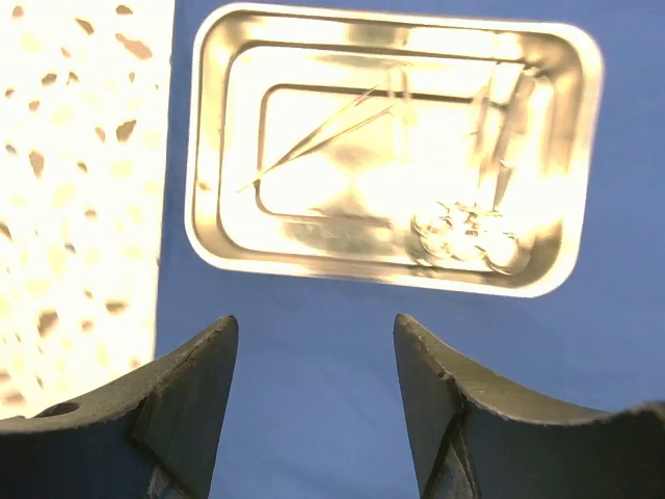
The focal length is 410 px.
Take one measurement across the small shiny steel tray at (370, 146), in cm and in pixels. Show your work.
Real size ≈ 24.3 cm
Opposite edges: (190, 137), (588, 163)
Size in the image = √((588 - 190)² + (163 - 137)²) = 399 px
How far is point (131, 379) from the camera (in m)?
0.089
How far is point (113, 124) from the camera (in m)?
0.297
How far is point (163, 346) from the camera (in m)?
0.309
